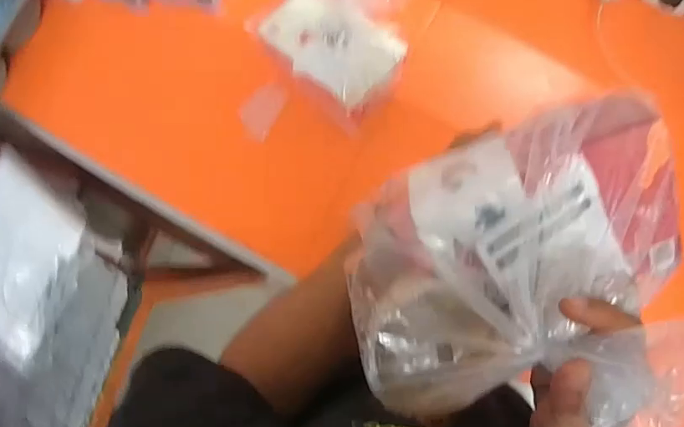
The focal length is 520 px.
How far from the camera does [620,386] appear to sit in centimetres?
20.6

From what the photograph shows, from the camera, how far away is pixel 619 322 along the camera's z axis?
21.3 centimetres

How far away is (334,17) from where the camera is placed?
2.066 ft

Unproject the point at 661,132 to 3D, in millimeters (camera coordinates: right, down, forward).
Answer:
(180, -46, 248)

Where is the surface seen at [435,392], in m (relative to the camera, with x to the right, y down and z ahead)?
(0.052, 0.103, 0.278)

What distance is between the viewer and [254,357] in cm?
40.5

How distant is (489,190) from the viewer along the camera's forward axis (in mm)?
280

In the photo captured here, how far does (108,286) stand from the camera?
0.687 m

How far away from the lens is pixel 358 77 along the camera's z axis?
0.637 m

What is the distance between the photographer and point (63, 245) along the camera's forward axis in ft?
2.208

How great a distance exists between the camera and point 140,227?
1.413m
